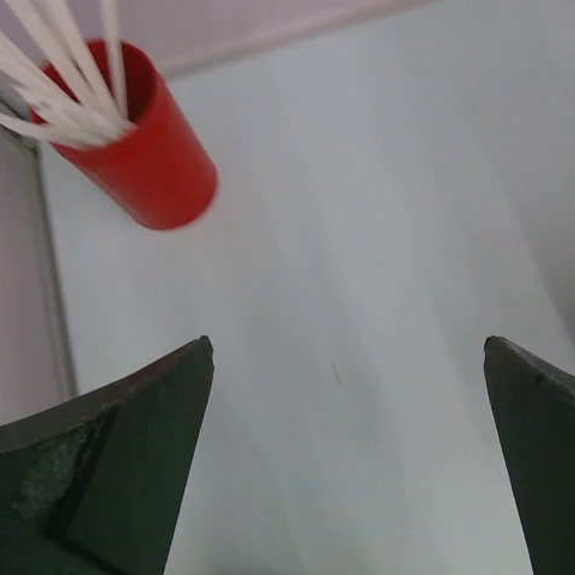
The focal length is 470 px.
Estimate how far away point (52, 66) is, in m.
0.37
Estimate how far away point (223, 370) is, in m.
0.45
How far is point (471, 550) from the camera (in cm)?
40.3
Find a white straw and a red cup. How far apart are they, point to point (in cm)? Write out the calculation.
White straw: at (116, 68), depth ≈ 38.5 cm
Red cup: at (157, 170), depth ≈ 39.6 cm
Gap in the image plane ≈ 8.7 cm
Depth gap = 39.6 − 38.5 = 1.1 cm
Total distance = √(gap in the image plane² + depth gap²) = √(8.7² + 1.1²) = 8.8 cm
